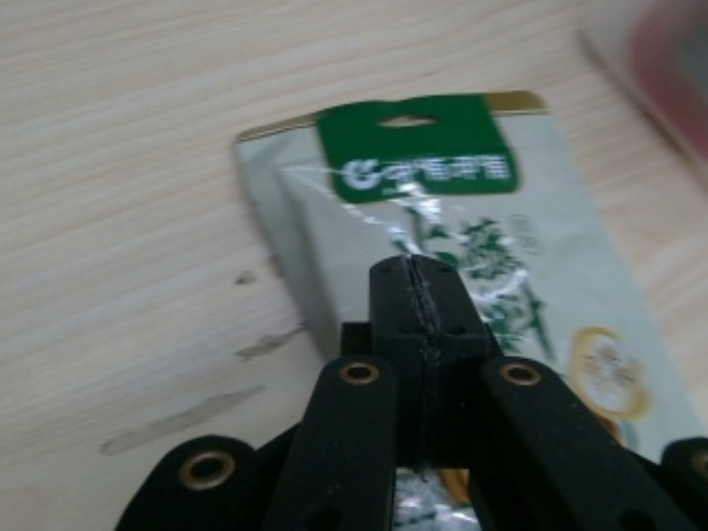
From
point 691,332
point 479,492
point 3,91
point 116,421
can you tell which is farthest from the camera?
point 3,91

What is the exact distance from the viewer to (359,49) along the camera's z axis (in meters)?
0.205

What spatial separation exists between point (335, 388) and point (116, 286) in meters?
0.119

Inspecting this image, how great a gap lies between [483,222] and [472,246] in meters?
0.011

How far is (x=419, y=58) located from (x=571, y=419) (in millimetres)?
181

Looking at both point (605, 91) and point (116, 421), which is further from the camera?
point (605, 91)

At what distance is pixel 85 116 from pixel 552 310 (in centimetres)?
18.4

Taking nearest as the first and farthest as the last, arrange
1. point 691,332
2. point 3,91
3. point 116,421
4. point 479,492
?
point 479,492 < point 116,421 < point 691,332 < point 3,91

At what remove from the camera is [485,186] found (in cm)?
17.4

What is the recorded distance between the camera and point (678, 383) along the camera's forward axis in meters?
0.155

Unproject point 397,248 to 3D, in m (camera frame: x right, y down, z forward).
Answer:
(0.014, -0.005, 0.160)

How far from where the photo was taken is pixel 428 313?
0.084 meters

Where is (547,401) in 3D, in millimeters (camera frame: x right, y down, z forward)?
(26, 18, 64)

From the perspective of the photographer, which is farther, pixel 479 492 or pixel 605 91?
pixel 605 91

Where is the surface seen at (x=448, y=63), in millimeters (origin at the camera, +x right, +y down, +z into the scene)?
(40, -87, 205)

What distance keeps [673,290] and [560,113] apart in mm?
83

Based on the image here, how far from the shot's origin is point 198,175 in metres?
0.177

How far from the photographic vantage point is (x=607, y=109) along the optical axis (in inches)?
7.86

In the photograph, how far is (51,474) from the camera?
0.447ft

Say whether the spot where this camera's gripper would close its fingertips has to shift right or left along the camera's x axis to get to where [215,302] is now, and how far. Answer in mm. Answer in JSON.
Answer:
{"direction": "left", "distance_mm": 58}

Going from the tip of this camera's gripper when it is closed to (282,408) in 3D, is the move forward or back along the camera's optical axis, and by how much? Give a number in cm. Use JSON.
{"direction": "forward", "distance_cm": 3.3}

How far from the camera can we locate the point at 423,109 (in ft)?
0.614

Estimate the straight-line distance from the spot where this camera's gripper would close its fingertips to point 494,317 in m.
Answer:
0.051

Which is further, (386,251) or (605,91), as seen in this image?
(605,91)

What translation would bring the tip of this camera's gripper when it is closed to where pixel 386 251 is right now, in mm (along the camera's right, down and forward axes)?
(-2, -12, 45)

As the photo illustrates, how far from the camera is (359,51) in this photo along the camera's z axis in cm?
20.4

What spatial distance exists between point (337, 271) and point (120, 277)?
0.237 ft
